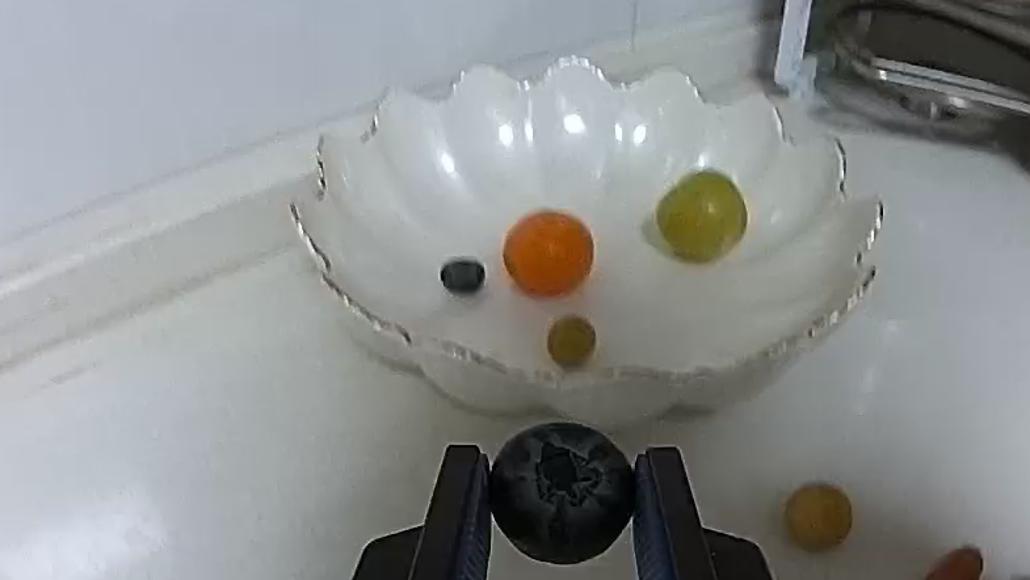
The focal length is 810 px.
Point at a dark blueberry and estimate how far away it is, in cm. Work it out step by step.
Pixel: (558, 476)
Edge pixels: (561, 421), (561, 563)
Size in the image = 563 - 421 = 142 px
Actual size ~ 2.2 cm
Distance from the camera = focal length * actual size / size in the image = 810 * 2.2 / 142 = 12.5 cm
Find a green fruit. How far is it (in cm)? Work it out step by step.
Pixel: (703, 210)
Edge pixels: (664, 242), (740, 191)
Size in the image = sqrt((740 - 664)**2 + (242 - 191)**2) = 92 px
Actual size ~ 4.9 cm
Distance from the camera = focal length * actual size / size in the image = 810 * 4.9 / 92 = 43.1 cm
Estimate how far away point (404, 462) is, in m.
0.333
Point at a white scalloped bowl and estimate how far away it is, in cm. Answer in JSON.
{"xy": [434, 181], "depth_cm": 46.2}
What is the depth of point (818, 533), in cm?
28.9
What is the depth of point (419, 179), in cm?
45.6
